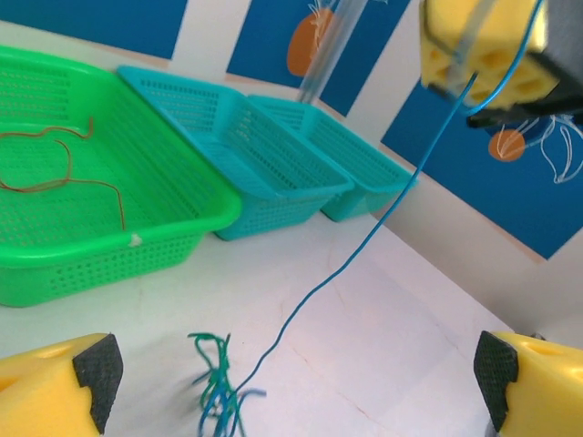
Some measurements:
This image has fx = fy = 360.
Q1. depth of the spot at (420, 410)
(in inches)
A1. Close to 15.9 inches.

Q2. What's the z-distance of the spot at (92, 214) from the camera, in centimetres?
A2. 41.6 centimetres.

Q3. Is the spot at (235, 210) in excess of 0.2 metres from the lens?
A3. Yes

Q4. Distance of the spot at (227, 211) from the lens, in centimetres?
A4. It's about 38.1 centimetres away.

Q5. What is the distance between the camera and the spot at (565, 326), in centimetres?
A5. It's roughly 66.5 centimetres from the lens.

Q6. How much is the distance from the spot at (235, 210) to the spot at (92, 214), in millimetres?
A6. ~176 millimetres

